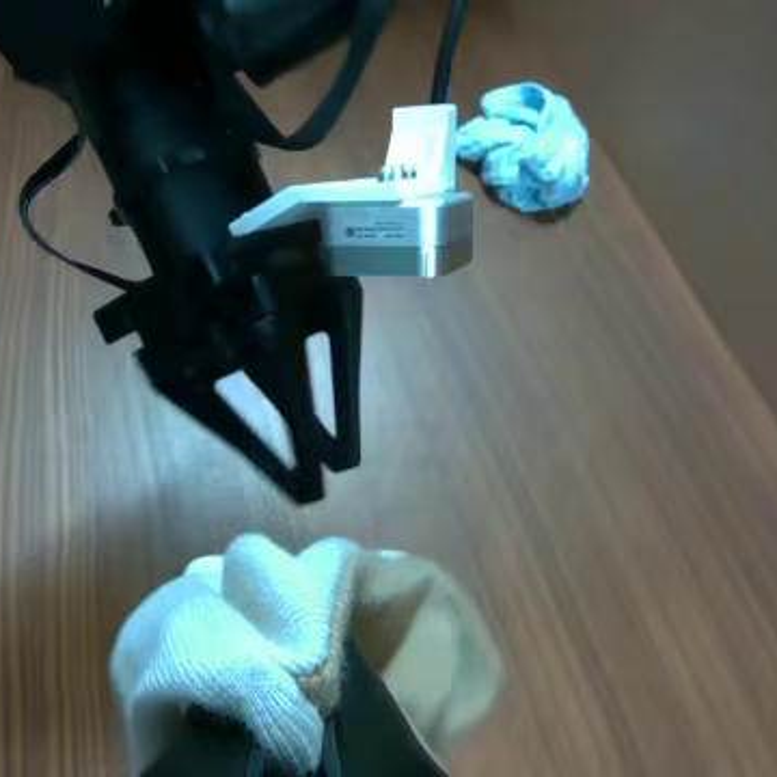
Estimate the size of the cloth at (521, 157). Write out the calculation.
True size ~ 10.4 cm
Edges: (490, 187), (572, 110)
Size in pixels = sqrt((572 - 490)**2 + (187 - 110)**2) = 112 px
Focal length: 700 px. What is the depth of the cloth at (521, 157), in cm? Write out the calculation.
Distance = focal length * true size / size in pixels = 700 * 10.4 / 112 = 65.0 cm
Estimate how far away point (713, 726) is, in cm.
40.6
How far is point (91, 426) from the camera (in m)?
0.462
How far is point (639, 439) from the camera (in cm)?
50.6
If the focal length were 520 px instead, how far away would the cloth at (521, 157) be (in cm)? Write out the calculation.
Distance = focal length * true size / size in pixels = 520 * 10.4 / 112 = 48.3 cm
